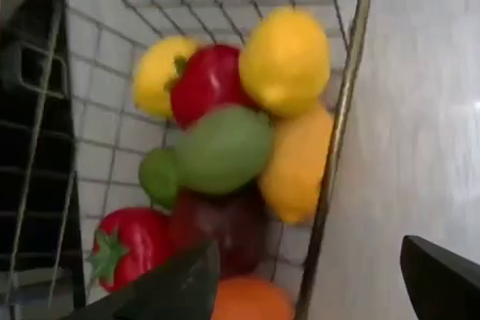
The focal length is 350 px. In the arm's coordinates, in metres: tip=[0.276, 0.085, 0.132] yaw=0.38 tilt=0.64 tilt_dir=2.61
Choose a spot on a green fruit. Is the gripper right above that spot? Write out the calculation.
Green fruit: at (223, 148)
Where the gripper would land: (372, 245)
Error right in the picture ≈ -0.060 m
Error up in the picture ≈ 0.051 m
Picture right, in the arm's axes = (cos(yaw), sin(yaw)) = (cos(0.38), sin(0.38)) = (0.929, 0.371)
Picture up, in the arm's axes = (-sin(yaw), cos(yaw)) = (-0.371, 0.929)
Move = error right · picture right + error up · picture up = -0.060 · (0.929, 0.371) + 0.051 · (-0.371, 0.929) = (-0.075, 0.025) m
New position = tip + move = (0.276, 0.085) + (-0.075, 0.025) = (0.201, 0.110) m
Length of the move = √((-0.075)² + 0.025²) = 0.079 m
Lined up (within 0.02 m)? 0.079 ≥ 0.02, so no
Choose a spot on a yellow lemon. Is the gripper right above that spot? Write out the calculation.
Yellow lemon: at (285, 64)
Where the gripper would land: (372, 245)
Error right in the picture ≈ -0.029 m
Error up in the picture ≈ 0.095 m
Picture right, in the arm's axes = (cos(yaw), sin(yaw)) = (cos(0.38), sin(0.38)) = (0.929, 0.371)
Picture up, in the arm's axes = (-sin(yaw), cos(yaw)) = (-0.371, 0.929)
Move = error right · picture right + error up · picture up = -0.029 · (0.929, 0.371) + 0.095 · (-0.371, 0.929) = (-0.062, 0.077) m
New position = tip + move = (0.276, 0.085) + (-0.062, 0.077) = (0.214, 0.162) m
Length of the move = √((-0.062)² + 0.077²) = 0.099 m
Lined up (within 0.02 m)? 0.099 ≥ 0.02, so no
